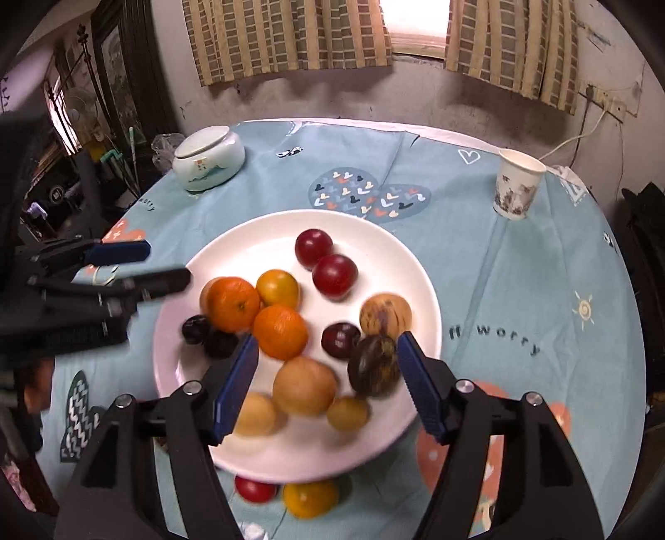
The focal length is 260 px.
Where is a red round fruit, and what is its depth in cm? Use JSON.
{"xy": [312, 242], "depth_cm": 23.3}
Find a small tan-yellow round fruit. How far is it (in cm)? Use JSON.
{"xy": [306, 385], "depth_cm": 15.6}
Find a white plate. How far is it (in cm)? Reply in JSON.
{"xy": [308, 450], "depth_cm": 14.9}
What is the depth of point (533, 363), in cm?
16.5
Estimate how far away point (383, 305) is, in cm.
18.2
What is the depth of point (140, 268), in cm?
29.1
